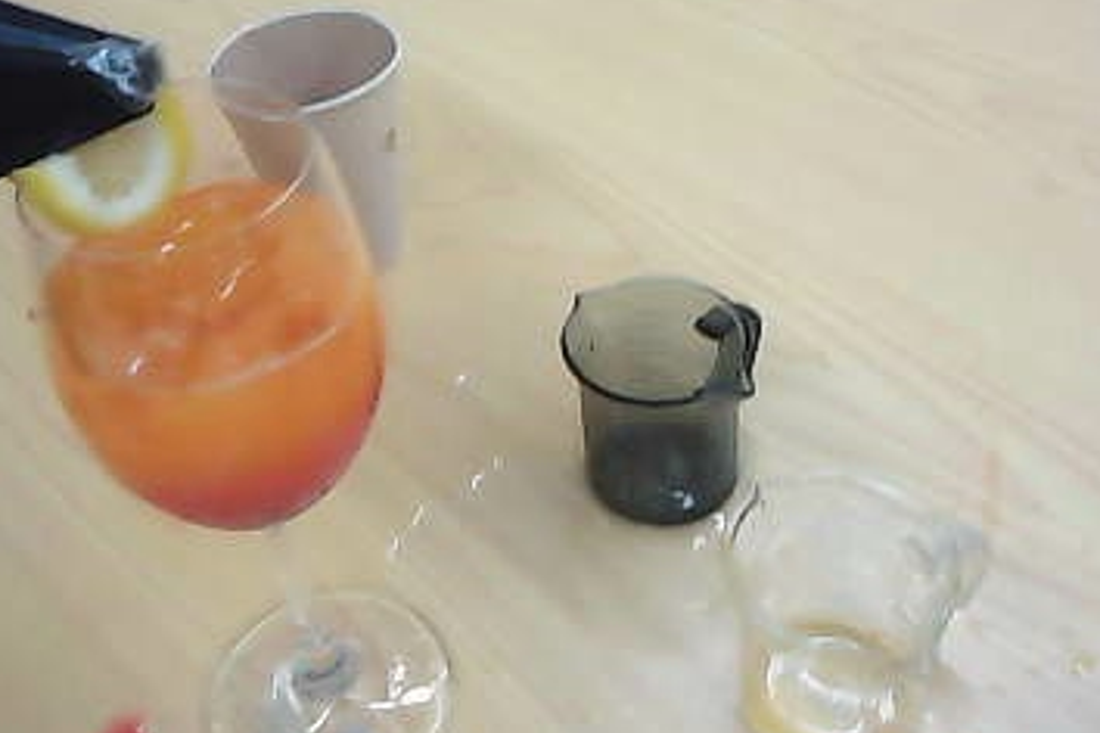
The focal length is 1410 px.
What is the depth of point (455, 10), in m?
0.738
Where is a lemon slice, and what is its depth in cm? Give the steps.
Pixel: (100, 187)
Edge pixels: (44, 215), (188, 136)
Size in the image = √((188 - 44)² + (215 - 136)²) = 164 px
Real size ≈ 3.6 cm
Depth = focal length · real size / size in the image = 1410 · 3.6 / 164 = 31.0 cm
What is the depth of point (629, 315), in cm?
46.3
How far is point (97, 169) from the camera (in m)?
0.312
